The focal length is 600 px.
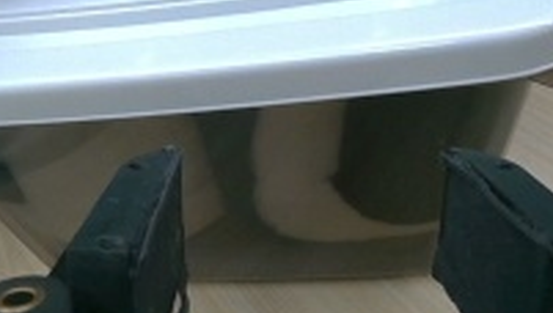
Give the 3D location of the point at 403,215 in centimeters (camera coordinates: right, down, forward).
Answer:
(4.4, 2.1, 21.1)

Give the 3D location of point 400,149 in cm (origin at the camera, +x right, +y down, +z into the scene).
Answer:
(3.7, -0.2, 18.3)

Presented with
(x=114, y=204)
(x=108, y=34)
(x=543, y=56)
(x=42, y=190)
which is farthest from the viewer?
(x=42, y=190)

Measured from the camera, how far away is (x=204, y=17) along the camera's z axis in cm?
17.2

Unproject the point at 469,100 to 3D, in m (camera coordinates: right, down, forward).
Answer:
(0.054, -0.016, 0.168)

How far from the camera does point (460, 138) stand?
7.15 inches

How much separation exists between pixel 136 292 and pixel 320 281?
0.625 ft

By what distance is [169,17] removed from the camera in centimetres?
17.5

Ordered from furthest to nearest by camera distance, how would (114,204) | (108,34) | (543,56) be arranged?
(108,34) → (543,56) → (114,204)

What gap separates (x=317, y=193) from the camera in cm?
20.2

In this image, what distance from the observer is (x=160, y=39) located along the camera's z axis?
0.163 m

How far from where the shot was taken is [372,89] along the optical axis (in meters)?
0.151

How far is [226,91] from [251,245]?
0.312 feet

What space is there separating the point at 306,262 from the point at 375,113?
91mm

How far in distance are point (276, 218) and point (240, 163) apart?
3.5 cm

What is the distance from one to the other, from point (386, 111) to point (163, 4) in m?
0.072

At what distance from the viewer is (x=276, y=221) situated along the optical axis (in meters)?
0.217

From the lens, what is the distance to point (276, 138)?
0.180 m

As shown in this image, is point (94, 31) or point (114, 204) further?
point (94, 31)

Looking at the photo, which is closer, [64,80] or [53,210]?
[64,80]

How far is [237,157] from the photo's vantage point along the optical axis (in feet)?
0.618

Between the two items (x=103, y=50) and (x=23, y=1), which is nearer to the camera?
(x=103, y=50)

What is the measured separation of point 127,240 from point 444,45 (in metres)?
0.098
